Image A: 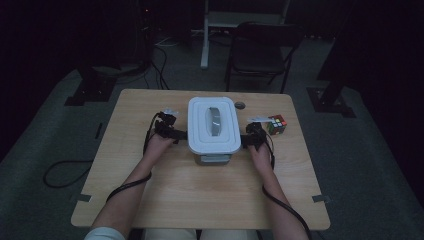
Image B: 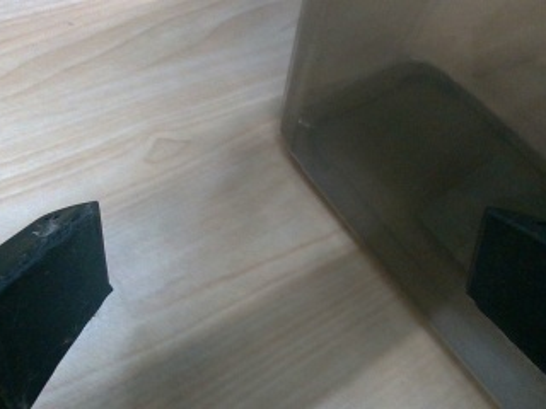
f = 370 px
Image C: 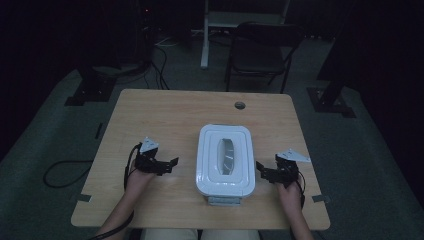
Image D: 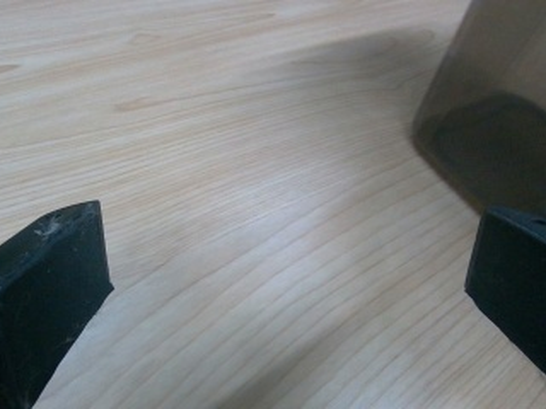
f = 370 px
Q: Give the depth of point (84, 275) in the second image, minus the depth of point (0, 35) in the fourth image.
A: -0.133 metres.
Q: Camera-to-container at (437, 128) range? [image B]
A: Around 0.095 metres.
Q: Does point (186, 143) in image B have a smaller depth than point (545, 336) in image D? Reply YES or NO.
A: NO.
